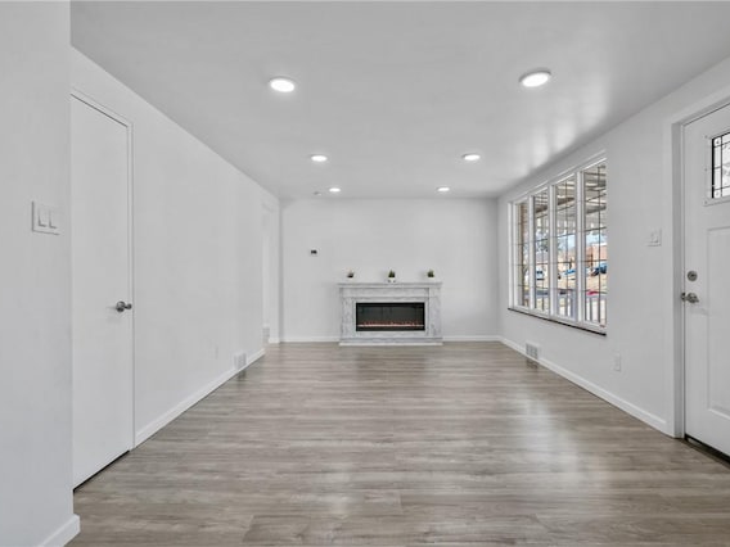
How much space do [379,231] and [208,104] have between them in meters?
3.98

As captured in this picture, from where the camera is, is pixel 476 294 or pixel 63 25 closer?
pixel 63 25

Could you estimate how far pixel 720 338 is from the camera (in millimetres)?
2332

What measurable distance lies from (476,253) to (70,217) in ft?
18.7

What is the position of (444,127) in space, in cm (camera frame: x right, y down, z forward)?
(67, -122, 321)

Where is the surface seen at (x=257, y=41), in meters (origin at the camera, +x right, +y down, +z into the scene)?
(-0.55, -1.20, 2.00)

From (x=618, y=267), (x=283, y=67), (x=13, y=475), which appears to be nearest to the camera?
(x=13, y=475)

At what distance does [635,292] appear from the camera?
3034 millimetres

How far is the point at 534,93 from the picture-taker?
2572 mm

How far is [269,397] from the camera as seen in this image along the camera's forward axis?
3567 mm

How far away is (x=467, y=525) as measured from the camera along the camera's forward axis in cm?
173

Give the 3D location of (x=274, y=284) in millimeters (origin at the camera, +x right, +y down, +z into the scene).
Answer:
(-1492, 180, 6393)

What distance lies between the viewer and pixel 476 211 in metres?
6.41

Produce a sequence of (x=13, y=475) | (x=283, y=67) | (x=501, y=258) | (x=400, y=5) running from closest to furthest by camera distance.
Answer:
(x=13, y=475)
(x=400, y=5)
(x=283, y=67)
(x=501, y=258)

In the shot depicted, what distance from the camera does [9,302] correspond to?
4.55ft

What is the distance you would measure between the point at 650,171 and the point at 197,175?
146 inches

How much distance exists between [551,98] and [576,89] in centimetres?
16

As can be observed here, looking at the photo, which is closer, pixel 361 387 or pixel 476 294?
pixel 361 387

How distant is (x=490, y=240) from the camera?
6425 millimetres

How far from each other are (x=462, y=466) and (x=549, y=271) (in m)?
3.17

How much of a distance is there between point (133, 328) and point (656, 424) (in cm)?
372

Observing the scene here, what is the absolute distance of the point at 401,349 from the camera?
577 centimetres

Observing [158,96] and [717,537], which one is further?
[158,96]
